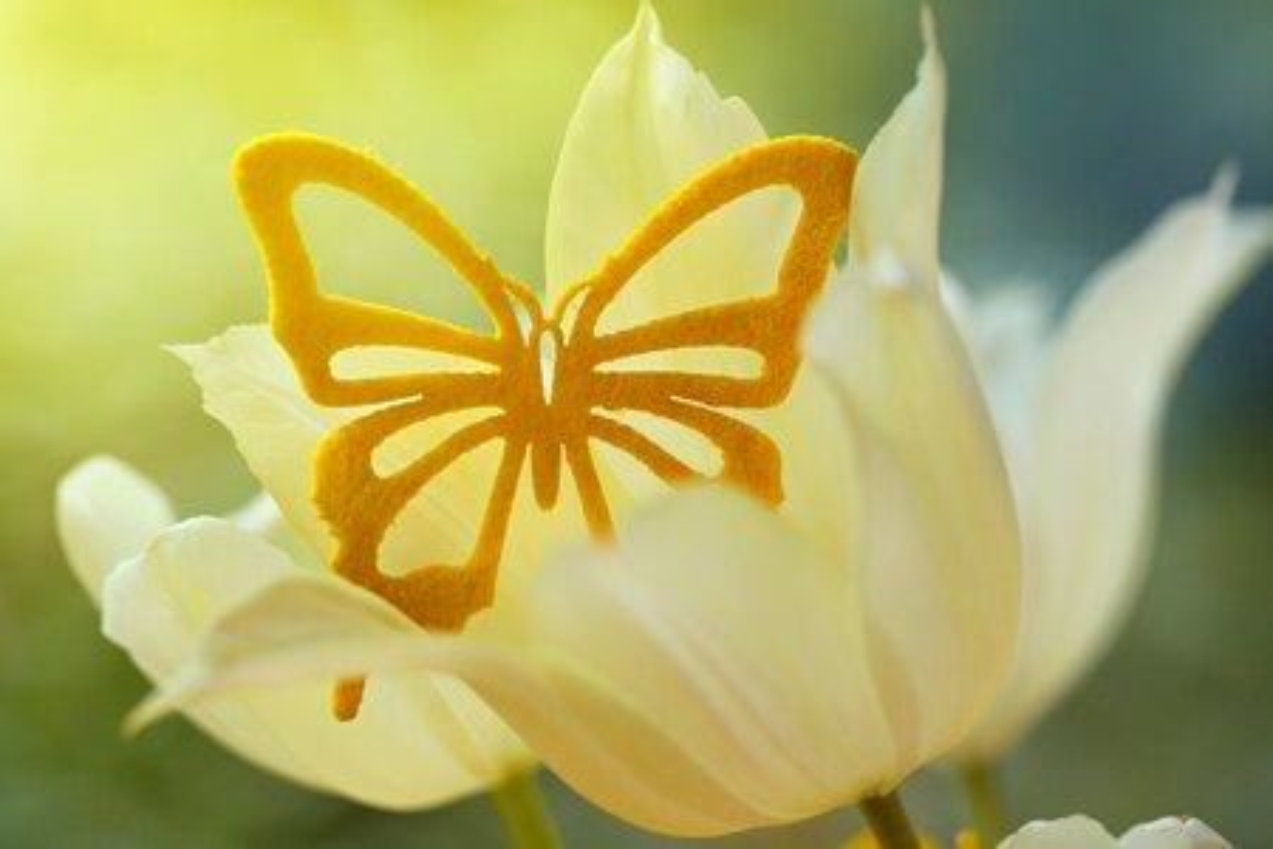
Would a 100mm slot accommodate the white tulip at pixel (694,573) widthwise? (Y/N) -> Y
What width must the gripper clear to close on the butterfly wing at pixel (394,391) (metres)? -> Roughly 0.020m.
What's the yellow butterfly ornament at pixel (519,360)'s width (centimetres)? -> Close to 4.4cm.
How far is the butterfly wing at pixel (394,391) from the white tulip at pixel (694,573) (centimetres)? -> Straight line: 4.4cm.
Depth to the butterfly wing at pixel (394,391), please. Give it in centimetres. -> 33.0cm.
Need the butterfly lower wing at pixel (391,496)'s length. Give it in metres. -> I make the butterfly lower wing at pixel (391,496) about 0.028m.
